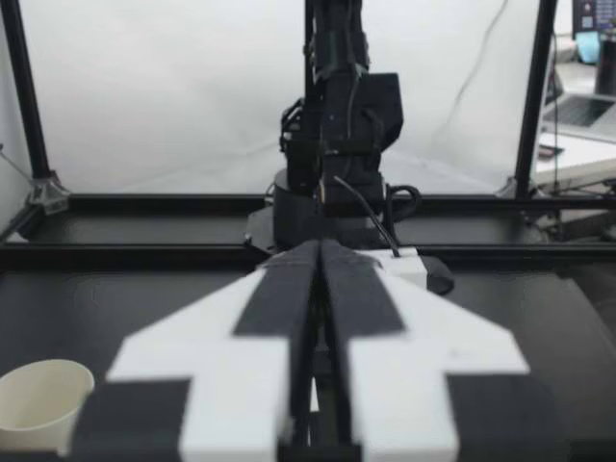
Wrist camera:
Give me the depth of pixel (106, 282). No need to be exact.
0.66 m
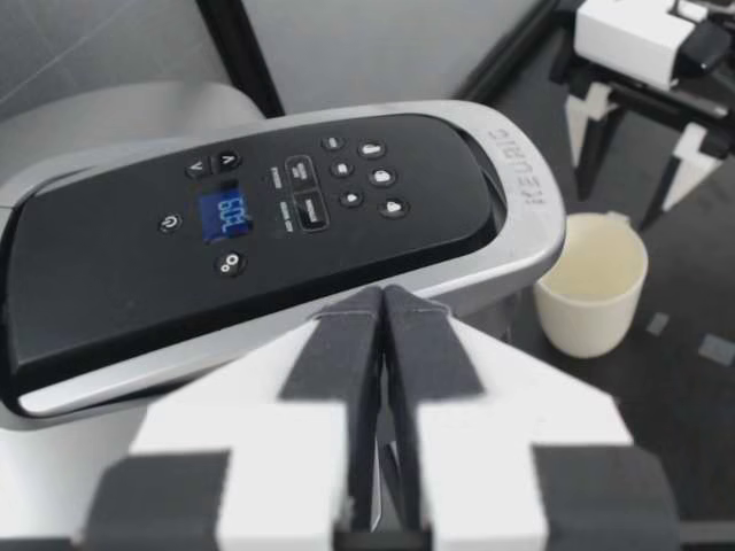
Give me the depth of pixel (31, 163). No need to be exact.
0.30 m
